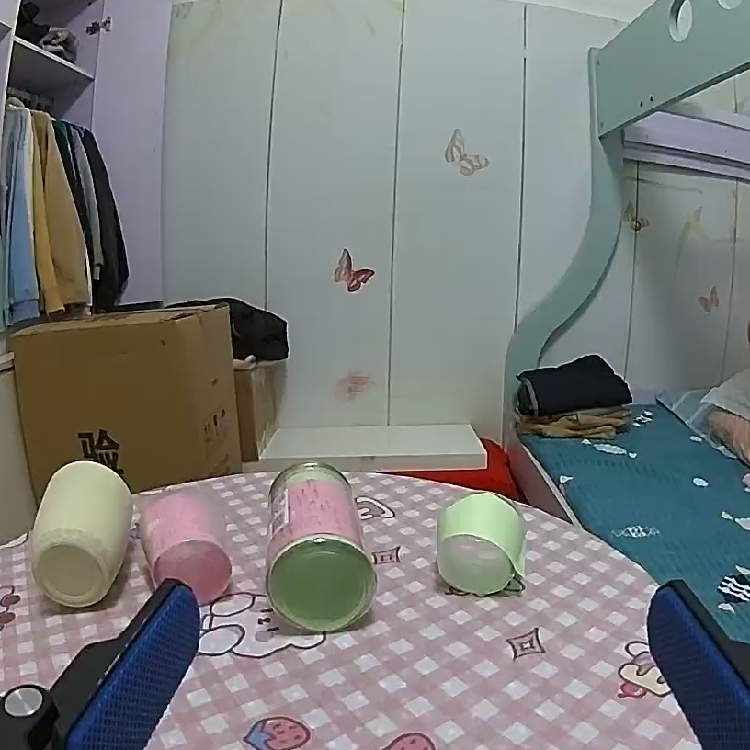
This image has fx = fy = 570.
Q: If the camera image were flipped horizontally, on which side of the small green cup at column 480, row 544 would the pink cup at column 185, row 538 appear, left or right?
[1] right [2] left
A: [1] right
Q: Trading the positions of the cream cup at column 79, row 533 and the small green cup at column 480, row 544, which of them, the small green cup at column 480, row 544 or the cream cup at column 79, row 533, moves to the right?
[1] the small green cup [2] the cream cup
A: [2] the cream cup
Q: If the robot shifts sideways to the camera's right, does it go away from or toward the cream cup at column 79, row 533?
[1] toward [2] away from
A: [2] away from
Q: Which way would a fan aimed from the pink cup at column 185, row 538 at the tall green-and-pink cup at column 318, row 547 push the air, right or left as seen by the camera?
[1] left [2] right
A: [2] right
